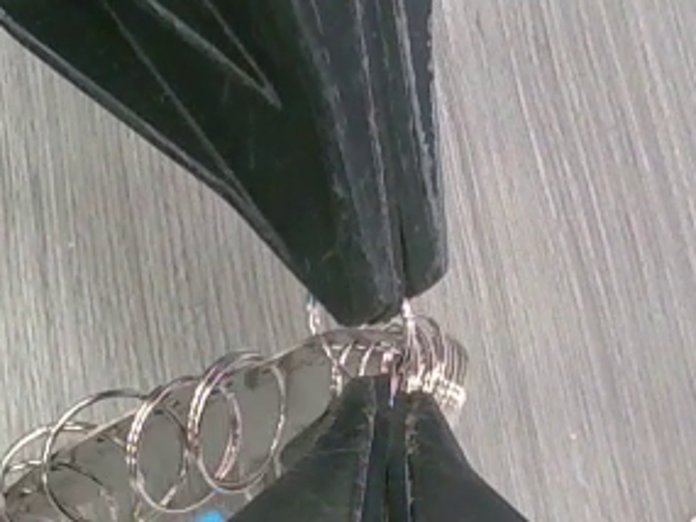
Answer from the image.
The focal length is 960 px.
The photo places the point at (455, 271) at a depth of 34.8cm.
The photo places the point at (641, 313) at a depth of 36.8cm.
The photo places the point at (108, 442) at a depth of 29.1cm.
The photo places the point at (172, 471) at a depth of 29.1cm.
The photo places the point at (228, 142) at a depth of 14.5cm.
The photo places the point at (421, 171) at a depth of 13.9cm.
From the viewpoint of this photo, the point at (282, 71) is 12.7cm away.
